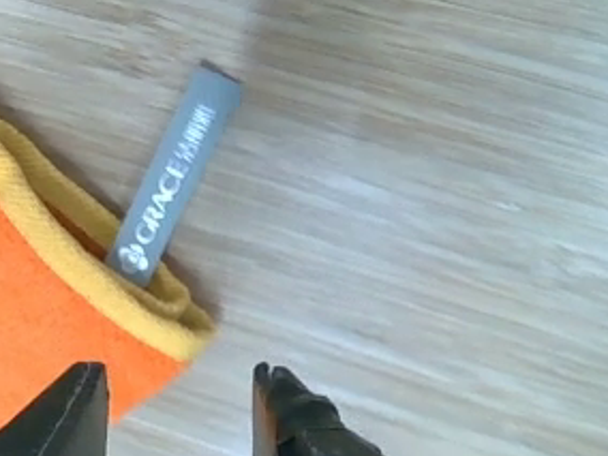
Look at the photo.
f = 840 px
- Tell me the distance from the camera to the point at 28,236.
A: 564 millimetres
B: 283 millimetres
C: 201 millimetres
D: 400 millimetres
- C
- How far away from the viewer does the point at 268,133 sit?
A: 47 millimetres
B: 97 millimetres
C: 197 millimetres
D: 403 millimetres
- C
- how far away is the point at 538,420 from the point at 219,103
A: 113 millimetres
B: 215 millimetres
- A
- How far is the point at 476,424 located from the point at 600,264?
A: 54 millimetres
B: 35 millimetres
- A
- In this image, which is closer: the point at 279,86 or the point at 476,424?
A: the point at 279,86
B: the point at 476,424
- A
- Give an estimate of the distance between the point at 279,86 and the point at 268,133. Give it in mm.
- 12 millimetres
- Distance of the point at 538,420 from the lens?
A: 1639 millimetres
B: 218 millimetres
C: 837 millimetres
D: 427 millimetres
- B
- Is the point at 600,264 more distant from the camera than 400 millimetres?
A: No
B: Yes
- A
